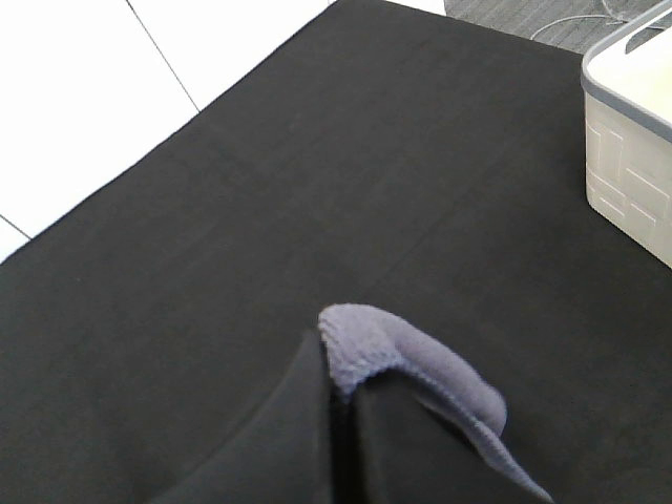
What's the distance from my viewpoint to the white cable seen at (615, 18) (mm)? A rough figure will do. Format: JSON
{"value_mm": 1928}

